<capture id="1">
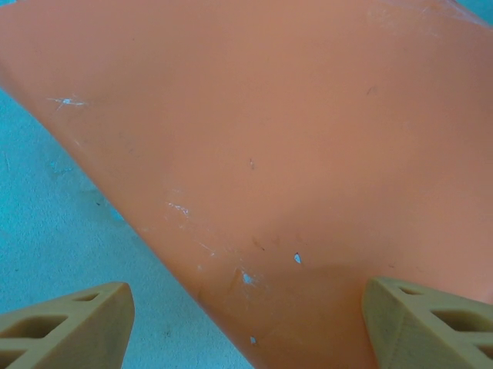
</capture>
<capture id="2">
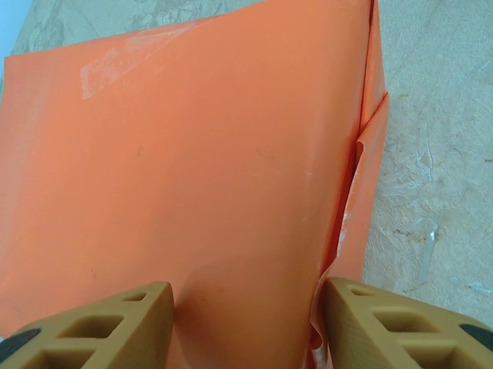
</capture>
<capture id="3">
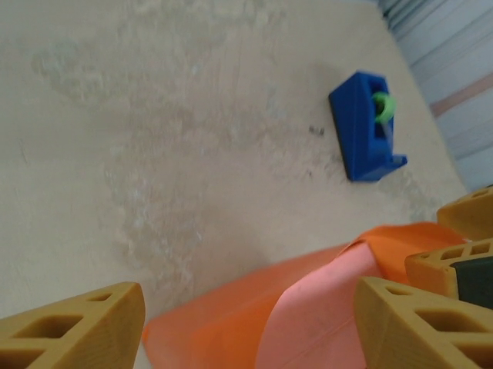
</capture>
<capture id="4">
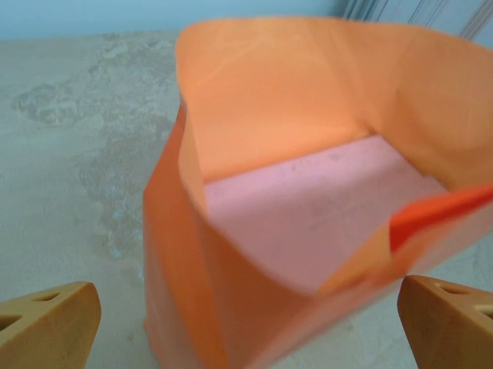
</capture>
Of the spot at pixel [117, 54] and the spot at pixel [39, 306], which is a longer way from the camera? The spot at pixel [117, 54].
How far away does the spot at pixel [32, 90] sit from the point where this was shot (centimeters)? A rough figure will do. Roughly 36 cm.
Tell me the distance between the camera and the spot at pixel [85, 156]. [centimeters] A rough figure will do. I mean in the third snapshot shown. Roughly 30 cm.
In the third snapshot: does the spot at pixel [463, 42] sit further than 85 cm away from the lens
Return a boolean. False
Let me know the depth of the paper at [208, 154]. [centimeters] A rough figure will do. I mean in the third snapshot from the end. Roughly 10 cm.
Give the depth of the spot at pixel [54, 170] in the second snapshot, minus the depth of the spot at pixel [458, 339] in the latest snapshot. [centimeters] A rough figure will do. 6 cm.
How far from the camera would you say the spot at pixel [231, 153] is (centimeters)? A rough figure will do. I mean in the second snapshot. Roughly 9 cm.
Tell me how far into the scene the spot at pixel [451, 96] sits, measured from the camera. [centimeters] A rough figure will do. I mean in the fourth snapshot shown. Roughly 15 cm.
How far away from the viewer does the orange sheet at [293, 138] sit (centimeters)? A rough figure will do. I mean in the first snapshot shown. Roughly 10 cm.
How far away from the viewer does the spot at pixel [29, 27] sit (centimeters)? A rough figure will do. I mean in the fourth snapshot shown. Roughly 46 cm.
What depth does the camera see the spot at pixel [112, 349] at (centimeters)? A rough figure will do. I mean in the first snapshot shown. Roughly 8 cm.
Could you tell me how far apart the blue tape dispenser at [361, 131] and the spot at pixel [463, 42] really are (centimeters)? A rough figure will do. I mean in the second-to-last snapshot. Roughly 39 cm.
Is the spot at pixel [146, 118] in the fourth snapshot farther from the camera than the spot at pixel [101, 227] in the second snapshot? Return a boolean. True
